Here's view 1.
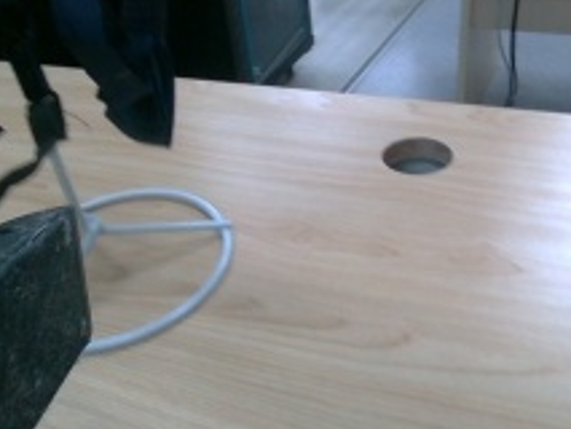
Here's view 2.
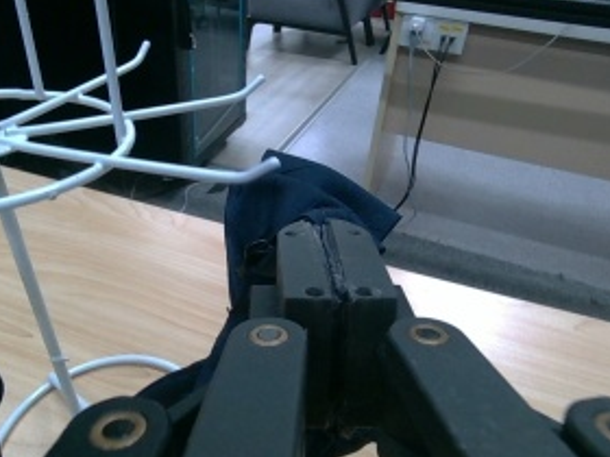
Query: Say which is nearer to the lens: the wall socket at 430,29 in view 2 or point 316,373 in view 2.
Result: Point 316,373 in view 2.
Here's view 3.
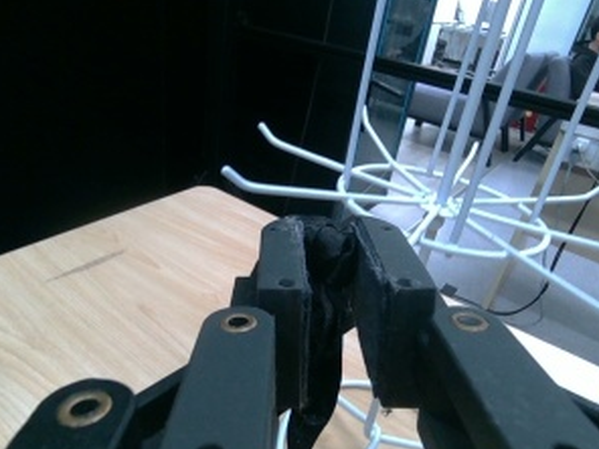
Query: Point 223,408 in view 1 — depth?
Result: 26.2 centimeters.
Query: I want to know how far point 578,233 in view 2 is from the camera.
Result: 170.9 centimeters.
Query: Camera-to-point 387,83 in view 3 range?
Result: 154.8 centimeters.
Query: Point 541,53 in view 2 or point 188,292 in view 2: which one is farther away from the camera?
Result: Point 541,53 in view 2.
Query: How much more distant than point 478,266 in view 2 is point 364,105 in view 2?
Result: 103.1 centimeters.
